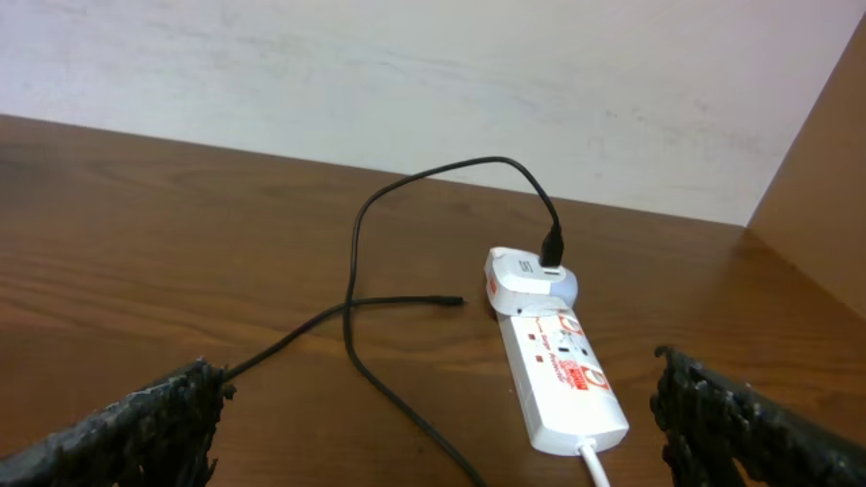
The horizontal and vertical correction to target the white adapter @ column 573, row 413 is 9.0 centimetres to the right and 14.1 centimetres down.
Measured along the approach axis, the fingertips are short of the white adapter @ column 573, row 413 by 13.4 centimetres.
